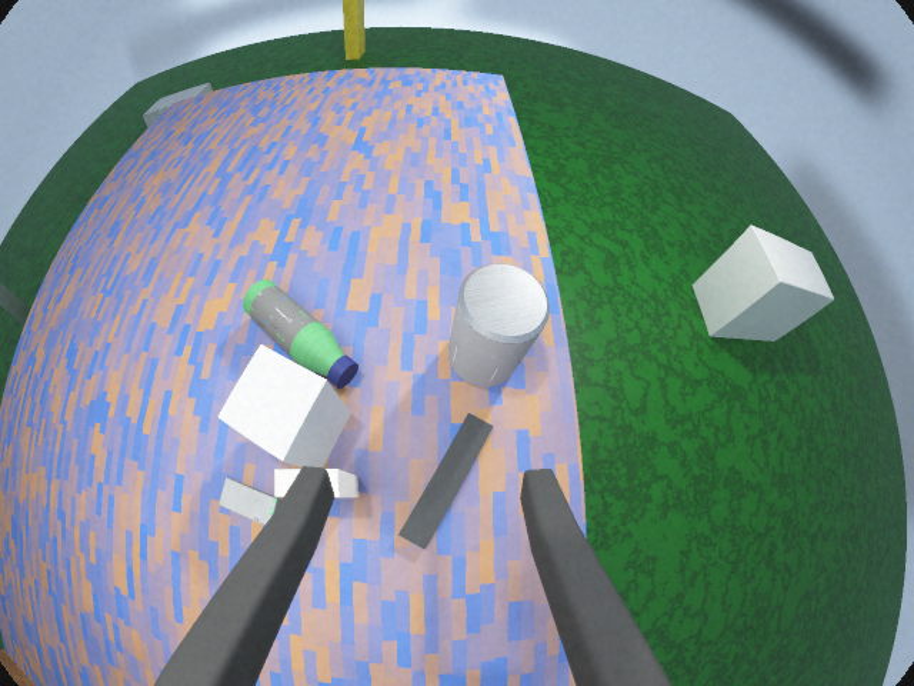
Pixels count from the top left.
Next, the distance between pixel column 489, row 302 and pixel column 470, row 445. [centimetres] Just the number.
13.5
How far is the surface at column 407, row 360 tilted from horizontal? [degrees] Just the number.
0
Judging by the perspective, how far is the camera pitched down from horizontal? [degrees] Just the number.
64
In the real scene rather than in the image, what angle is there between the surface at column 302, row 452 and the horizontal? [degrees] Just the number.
90
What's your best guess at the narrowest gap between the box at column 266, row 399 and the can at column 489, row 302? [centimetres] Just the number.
11.0
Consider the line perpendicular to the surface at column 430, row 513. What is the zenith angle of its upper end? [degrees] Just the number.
0
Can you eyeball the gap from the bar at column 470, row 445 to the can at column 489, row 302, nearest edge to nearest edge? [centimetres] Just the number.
3.1
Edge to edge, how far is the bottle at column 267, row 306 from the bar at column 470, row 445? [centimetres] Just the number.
11.3
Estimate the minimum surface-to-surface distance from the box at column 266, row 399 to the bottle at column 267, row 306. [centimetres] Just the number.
1.2
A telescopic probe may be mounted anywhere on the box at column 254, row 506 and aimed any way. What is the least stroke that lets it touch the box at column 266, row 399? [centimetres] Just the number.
4.3
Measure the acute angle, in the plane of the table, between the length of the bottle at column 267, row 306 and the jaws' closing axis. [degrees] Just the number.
37
